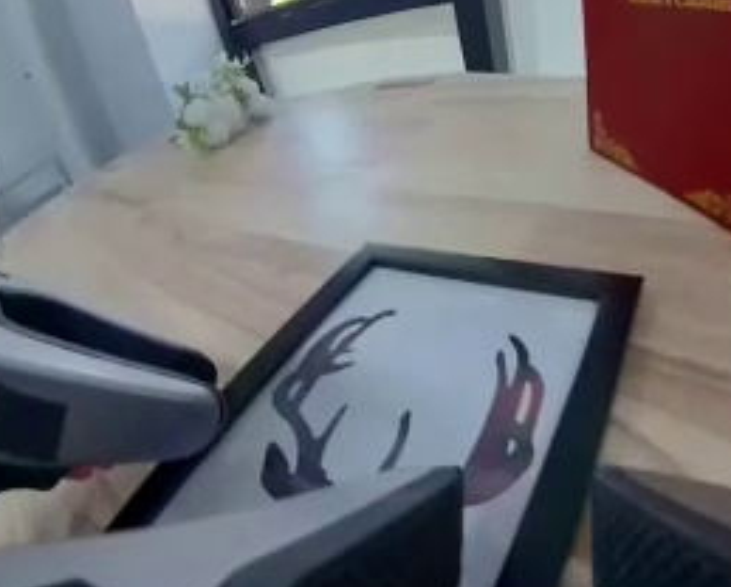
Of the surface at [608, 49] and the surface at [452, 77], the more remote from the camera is the surface at [452, 77].
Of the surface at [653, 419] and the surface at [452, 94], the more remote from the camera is the surface at [452, 94].
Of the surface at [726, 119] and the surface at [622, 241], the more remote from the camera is the surface at [622, 241].
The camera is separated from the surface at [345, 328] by 7.9 inches.
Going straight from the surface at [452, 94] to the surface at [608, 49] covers 12.5 inches.
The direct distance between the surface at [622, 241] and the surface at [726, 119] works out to 3.2 inches.
